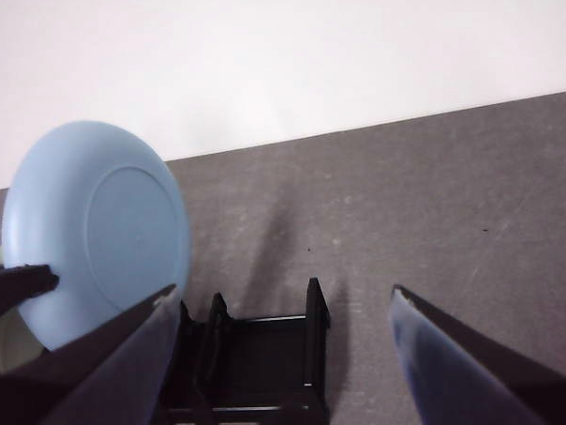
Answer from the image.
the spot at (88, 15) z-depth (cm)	69.9
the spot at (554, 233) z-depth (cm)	50.3
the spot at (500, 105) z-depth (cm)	71.8
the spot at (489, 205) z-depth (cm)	55.9
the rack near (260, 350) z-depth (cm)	48.2
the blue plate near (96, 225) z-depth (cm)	30.0
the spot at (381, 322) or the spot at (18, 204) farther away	spot at (381, 322)
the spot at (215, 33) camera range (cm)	70.0
